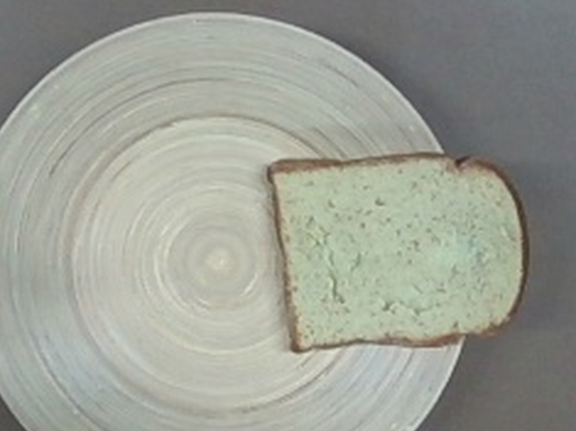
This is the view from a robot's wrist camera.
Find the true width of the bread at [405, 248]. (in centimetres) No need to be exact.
Approx. 14 cm
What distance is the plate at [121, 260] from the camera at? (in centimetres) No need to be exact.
Approx. 59 cm
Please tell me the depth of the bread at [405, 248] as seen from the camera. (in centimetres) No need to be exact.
Approx. 54 cm
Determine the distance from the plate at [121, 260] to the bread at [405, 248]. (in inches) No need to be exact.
Approx. 7 in
